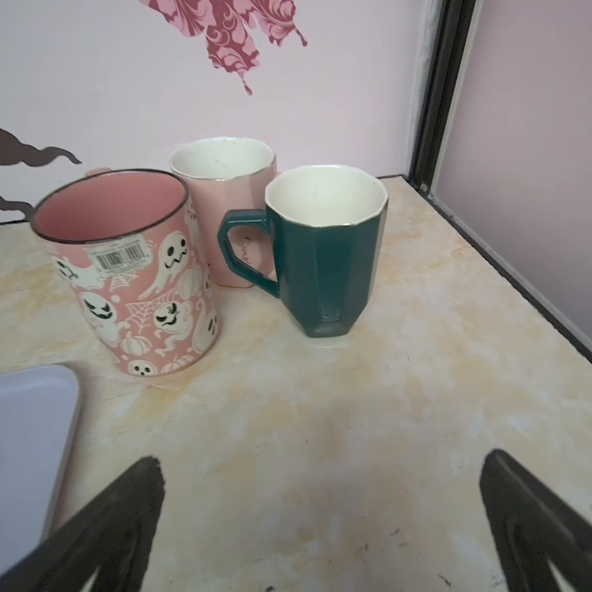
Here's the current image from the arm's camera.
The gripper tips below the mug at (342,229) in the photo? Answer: Yes.
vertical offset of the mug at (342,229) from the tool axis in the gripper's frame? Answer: 2.4 centimetres up.
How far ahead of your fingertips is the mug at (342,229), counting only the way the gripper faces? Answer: 14.0 centimetres.
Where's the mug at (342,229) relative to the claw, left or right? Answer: Right.
